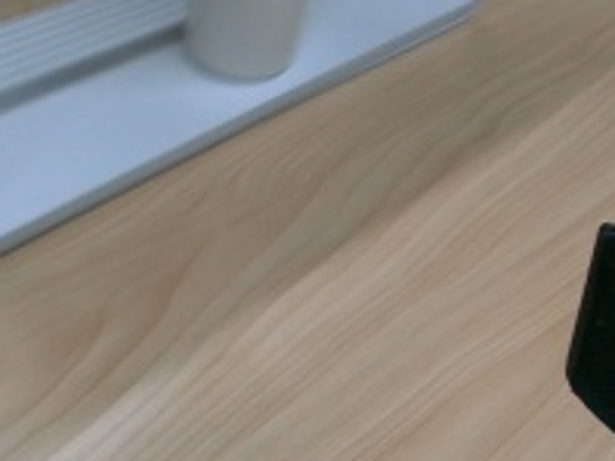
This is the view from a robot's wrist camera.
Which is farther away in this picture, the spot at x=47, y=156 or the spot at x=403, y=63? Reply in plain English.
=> Of the pair the spot at x=47, y=156 and the spot at x=403, y=63, the one farther out is the spot at x=403, y=63.
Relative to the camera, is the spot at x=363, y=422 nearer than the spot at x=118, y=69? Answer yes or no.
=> Yes
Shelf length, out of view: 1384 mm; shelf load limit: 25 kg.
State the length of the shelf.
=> 1384 mm
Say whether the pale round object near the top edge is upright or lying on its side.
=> Upright
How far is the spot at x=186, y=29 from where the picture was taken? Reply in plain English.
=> The distance from the camera to the spot at x=186, y=29 comes out to 16.0 inches.
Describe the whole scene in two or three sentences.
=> A light wood-grain surface fills most of the view. Across the top left is a flat, pale bluish-white object with a ridged section, and the lower part of a whitish cup-like object is visible on it. A black piece, probably part of the gripper, shows at the right edge.
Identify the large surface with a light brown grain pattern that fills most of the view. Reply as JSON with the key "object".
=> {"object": "wooden tabletop"}
